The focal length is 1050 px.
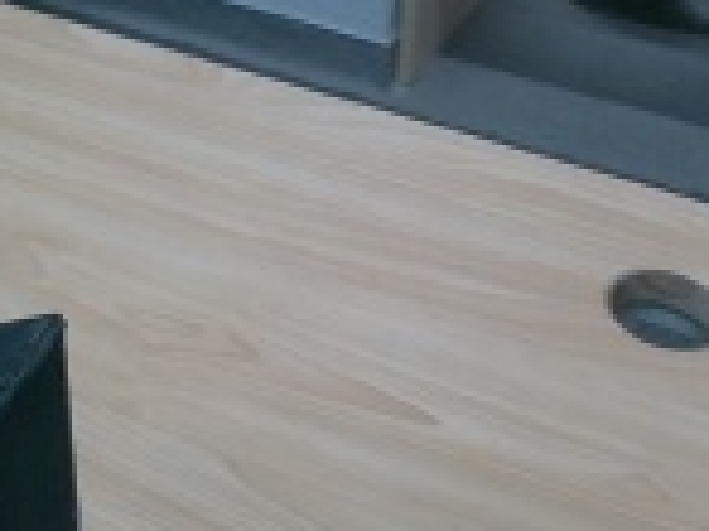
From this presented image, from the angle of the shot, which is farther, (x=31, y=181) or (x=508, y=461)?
(x=31, y=181)

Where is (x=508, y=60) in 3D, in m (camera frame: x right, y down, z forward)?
(0.269, -0.354, 1.836)

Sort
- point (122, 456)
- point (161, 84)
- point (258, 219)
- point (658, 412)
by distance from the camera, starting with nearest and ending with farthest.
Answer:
point (122, 456) → point (658, 412) → point (258, 219) → point (161, 84)

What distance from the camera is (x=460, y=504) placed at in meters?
0.345

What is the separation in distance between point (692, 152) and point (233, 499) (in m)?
1.430

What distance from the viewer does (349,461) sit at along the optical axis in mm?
357

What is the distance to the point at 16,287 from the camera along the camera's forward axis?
0.417 metres

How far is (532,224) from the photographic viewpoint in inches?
18.50

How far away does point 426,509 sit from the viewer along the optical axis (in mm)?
343

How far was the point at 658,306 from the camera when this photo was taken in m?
0.432

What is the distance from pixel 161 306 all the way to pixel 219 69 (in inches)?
7.53

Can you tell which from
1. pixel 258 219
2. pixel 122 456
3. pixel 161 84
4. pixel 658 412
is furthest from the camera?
pixel 161 84

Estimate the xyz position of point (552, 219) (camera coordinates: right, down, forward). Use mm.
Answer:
(89, -20, 473)

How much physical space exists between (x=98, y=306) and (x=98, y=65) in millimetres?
193

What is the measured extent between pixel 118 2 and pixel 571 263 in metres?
1.598

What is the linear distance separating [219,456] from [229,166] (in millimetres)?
177

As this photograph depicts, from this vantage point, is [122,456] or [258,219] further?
[258,219]

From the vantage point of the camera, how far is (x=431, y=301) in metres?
0.425

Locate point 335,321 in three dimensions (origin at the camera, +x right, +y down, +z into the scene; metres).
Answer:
(-0.007, 0.022, 0.412)

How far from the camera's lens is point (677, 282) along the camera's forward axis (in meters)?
0.443

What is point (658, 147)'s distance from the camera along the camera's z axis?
5.363 feet

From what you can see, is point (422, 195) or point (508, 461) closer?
point (508, 461)

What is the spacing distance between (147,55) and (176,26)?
1.326 m
